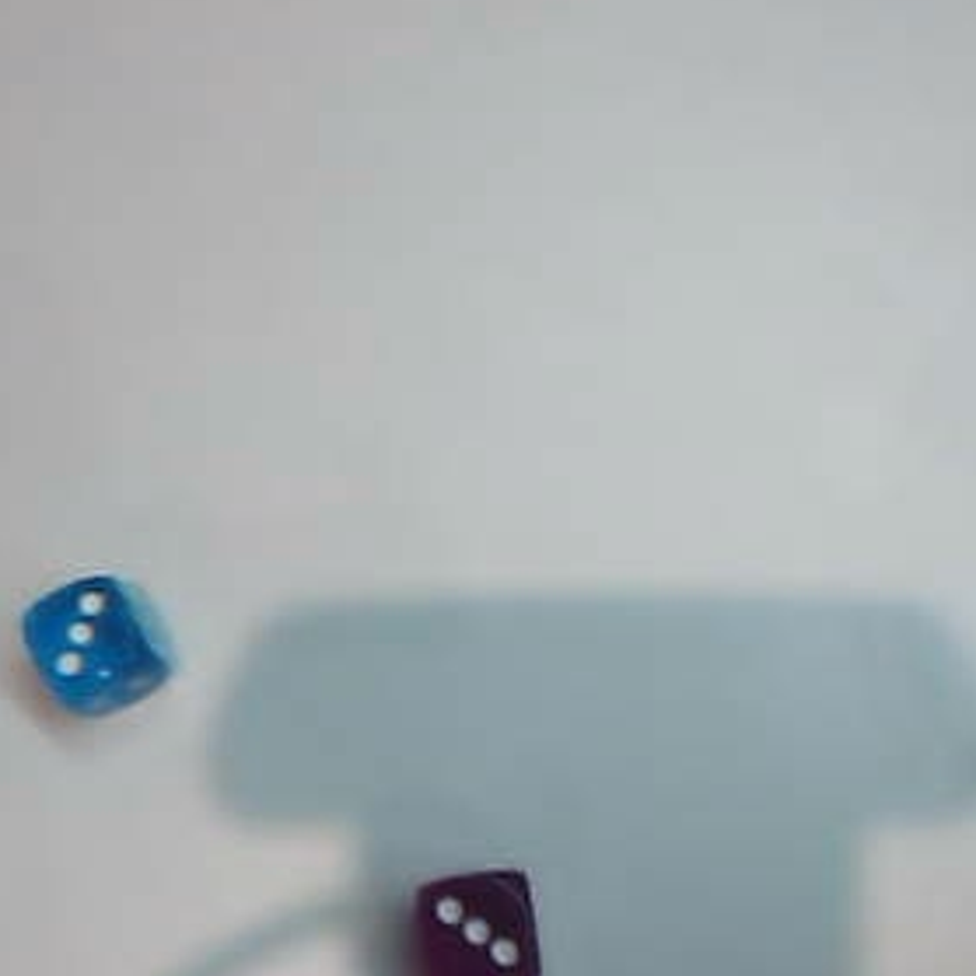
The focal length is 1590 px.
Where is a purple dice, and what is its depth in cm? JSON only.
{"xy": [474, 918], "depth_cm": 16.2}
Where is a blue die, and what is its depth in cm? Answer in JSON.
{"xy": [103, 648], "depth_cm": 17.0}
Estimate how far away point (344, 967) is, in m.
0.17
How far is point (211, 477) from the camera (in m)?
0.18
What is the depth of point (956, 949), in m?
0.17
